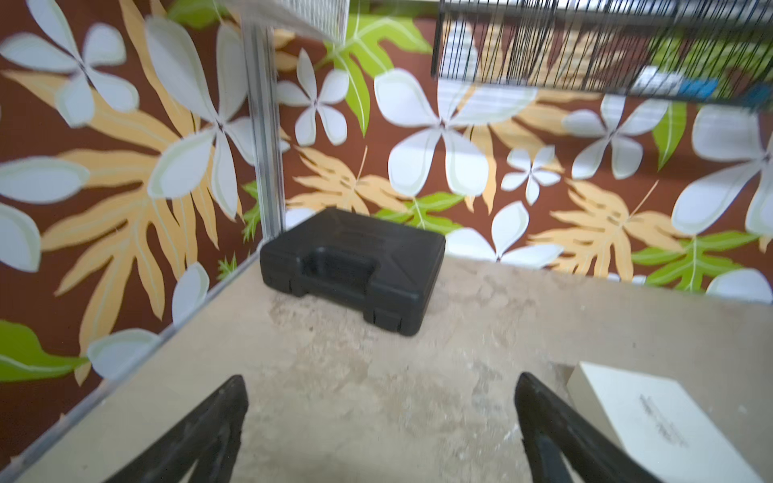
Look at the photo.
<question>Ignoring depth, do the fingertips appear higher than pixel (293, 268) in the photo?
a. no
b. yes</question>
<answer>a.</answer>
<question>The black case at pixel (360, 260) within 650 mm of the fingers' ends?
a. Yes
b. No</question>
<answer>a.</answer>
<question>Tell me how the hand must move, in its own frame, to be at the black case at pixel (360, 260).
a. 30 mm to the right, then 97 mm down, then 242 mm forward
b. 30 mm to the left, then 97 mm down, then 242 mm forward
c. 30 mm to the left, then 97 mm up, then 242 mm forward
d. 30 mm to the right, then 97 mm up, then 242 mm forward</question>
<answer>b.</answer>
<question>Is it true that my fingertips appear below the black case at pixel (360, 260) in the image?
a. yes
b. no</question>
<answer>a.</answer>
